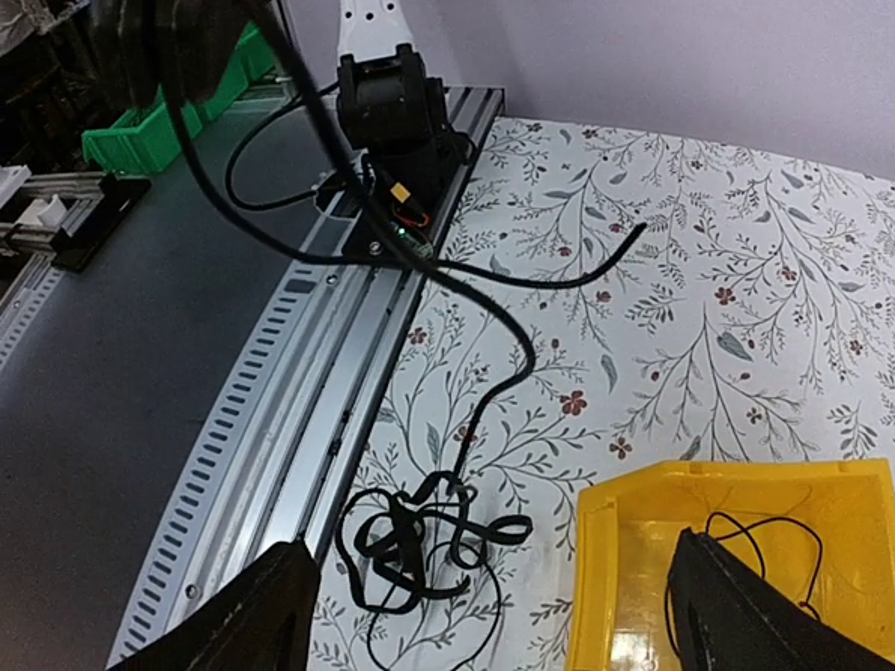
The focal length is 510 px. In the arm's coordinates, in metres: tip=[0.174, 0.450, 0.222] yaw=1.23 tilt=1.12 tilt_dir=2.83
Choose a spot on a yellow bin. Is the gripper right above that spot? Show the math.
Yellow bin: pixel (634, 516)
Where the gripper would land: (513, 626)
Gap right in the image ≈ 0.075 m
Gap up in the image ≈ 0.060 m
Image right, in the arm's axes = (cos(yaw), sin(yaw)) = (cos(1.23), sin(1.23)) = (0.334, 0.942)
Image up, in the arm's axes = (-sin(yaw), cos(yaw)) = (-0.942, 0.334)
Move = gap right × image right + gap up × image up = 0.075 × (0.334, 0.942) + 0.060 × (-0.942, 0.334) = (-0.031, 0.091) m
Target = tip + move = (0.174, 0.450) + (-0.031, 0.091) = (0.143, 0.541) m
Distance to move = √((-0.031)² + 0.091²) = 0.096 m
Lined up (within 0.02 m)? 0.096 ≥ 0.02, so no
